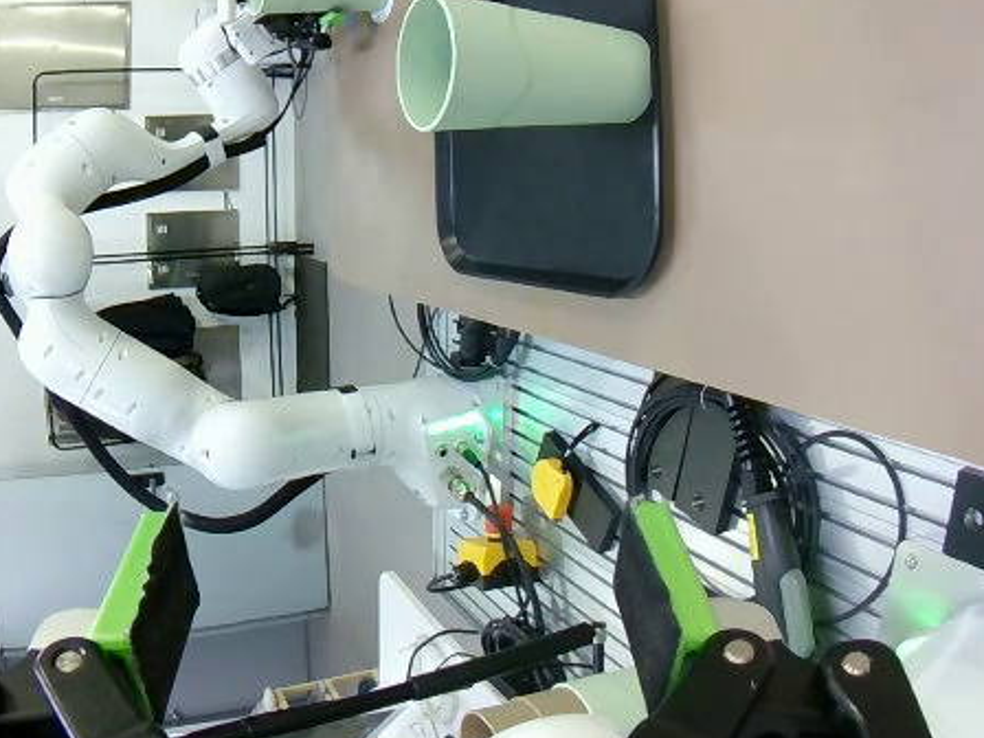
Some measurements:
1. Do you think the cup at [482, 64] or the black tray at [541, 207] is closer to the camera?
The cup is closest.
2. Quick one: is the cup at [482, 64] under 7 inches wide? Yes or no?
yes
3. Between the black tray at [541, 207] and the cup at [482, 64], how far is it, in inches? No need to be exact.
About 9 inches, straight-line.
